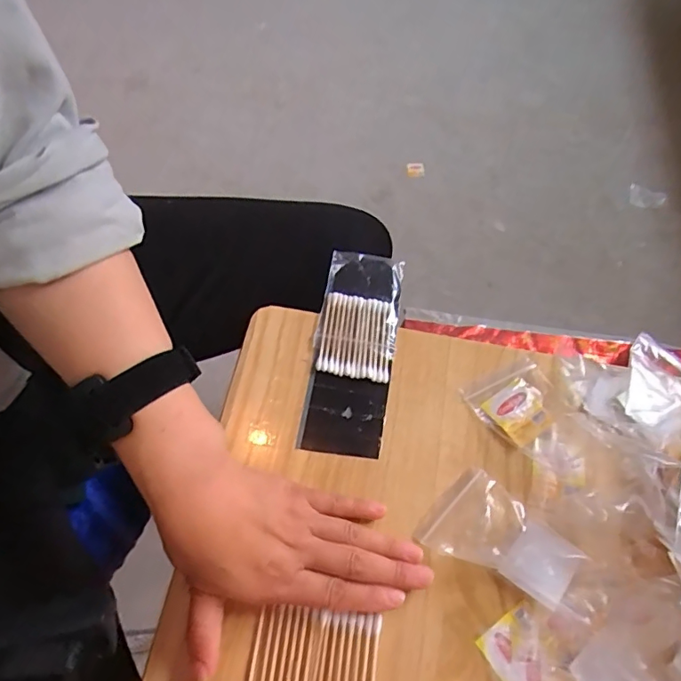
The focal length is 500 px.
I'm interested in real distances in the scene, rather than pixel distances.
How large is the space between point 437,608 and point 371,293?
23.7 cm

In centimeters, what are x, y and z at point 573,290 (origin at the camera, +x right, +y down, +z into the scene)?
(53.8, -11.6, 114.1)

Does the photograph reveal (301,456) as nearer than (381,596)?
No

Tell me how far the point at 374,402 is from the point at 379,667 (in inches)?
6.70

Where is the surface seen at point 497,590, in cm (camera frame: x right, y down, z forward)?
(10.1, 16.1, 31.6)

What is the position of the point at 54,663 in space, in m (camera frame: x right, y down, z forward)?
(-0.136, 0.154, 0.239)

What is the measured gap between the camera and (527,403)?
379mm

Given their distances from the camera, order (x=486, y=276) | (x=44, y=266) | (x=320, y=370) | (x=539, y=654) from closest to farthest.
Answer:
1. (x=44, y=266)
2. (x=539, y=654)
3. (x=320, y=370)
4. (x=486, y=276)

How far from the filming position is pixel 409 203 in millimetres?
1215

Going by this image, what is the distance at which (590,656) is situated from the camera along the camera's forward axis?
0.292 meters

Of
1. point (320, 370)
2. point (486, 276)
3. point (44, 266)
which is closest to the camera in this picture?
point (44, 266)

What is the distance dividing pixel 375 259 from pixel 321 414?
0.509 ft

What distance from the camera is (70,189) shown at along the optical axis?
10.36 inches

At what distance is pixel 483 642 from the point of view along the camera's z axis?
302mm

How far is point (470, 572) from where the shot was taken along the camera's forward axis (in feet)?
1.051

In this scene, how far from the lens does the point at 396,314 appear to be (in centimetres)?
41.5

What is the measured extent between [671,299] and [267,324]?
3.349 ft

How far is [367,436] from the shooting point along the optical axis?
0.364 m

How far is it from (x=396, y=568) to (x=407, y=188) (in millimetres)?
1049

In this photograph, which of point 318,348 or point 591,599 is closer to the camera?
point 591,599

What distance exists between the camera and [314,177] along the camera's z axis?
1343 millimetres

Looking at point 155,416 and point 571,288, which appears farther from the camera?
point 571,288

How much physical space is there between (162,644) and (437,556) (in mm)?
176
